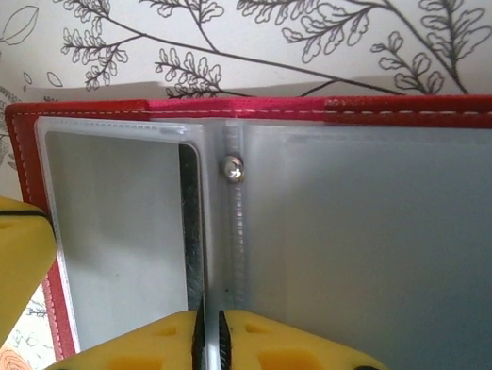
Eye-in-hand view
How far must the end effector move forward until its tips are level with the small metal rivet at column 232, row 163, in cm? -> 0.7 cm
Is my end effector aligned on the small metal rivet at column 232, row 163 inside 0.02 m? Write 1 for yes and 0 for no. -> 0
